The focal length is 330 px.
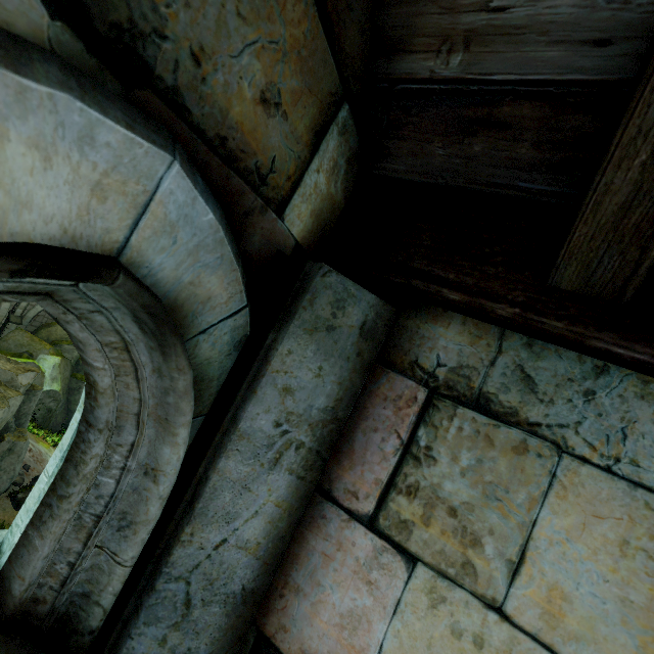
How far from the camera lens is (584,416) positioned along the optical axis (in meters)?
0.86

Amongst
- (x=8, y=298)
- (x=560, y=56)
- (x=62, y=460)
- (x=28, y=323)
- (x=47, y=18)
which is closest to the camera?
(x=47, y=18)

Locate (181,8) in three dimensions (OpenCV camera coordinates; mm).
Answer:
(-257, -562, 577)

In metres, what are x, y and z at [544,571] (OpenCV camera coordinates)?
(0.53, 0.59, 0.79)

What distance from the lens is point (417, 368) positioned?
3.43 ft

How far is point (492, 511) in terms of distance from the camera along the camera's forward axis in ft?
2.84

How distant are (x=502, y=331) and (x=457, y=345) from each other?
14 cm

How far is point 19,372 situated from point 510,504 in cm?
1979

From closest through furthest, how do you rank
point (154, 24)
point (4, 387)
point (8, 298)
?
point (154, 24), point (8, 298), point (4, 387)

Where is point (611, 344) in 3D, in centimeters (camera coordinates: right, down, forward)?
(72, 5, 83)

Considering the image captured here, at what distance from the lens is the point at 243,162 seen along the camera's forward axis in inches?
31.5

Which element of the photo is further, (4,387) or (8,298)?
(4,387)

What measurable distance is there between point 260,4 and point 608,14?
0.79 metres

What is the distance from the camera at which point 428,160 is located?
3.60 feet

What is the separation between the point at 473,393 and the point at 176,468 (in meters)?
0.86

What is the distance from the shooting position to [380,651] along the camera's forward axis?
856 millimetres

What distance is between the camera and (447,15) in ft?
2.98

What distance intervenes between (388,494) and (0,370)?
19.1 metres

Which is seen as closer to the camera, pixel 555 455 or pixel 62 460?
pixel 555 455

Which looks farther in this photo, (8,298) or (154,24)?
(8,298)

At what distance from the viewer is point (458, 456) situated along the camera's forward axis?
3.05 ft

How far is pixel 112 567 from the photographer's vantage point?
84cm

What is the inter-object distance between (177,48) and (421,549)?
127cm
